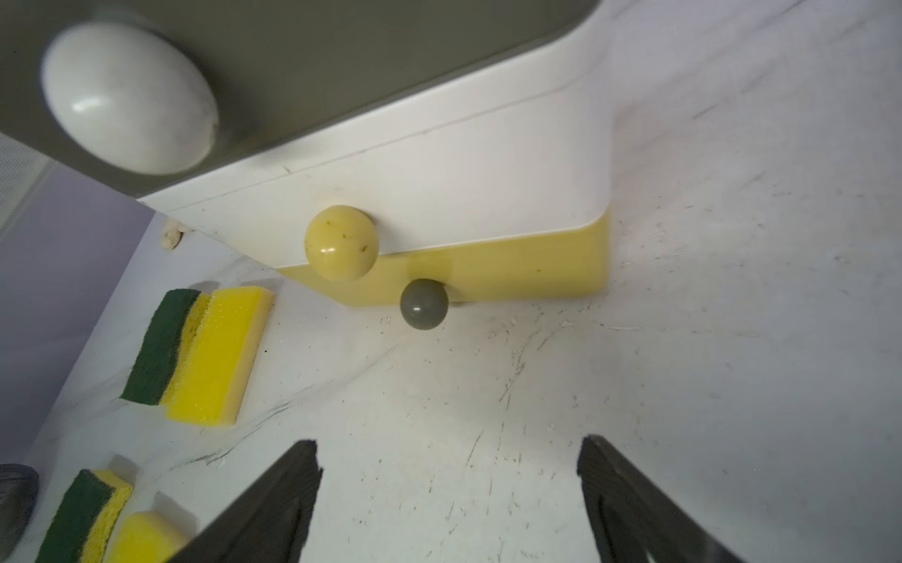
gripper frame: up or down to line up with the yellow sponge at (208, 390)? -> It's down in the gripper's frame.
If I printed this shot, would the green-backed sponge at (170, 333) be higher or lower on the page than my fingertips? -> In the shot, the green-backed sponge at (170, 333) appears higher than the fingertips.
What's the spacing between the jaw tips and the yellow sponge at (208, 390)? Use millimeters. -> About 273mm from the yellow sponge at (208, 390).
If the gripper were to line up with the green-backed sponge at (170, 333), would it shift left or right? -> The answer is left.
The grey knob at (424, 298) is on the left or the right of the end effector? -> Looks like left.
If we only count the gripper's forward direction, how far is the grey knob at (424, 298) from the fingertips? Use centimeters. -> The grey knob at (424, 298): 9.1cm.
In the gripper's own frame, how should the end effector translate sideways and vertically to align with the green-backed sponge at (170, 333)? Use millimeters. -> Move the gripper 289mm left and 110mm down.
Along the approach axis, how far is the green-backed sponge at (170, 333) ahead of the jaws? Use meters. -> Approximately 0.204m.
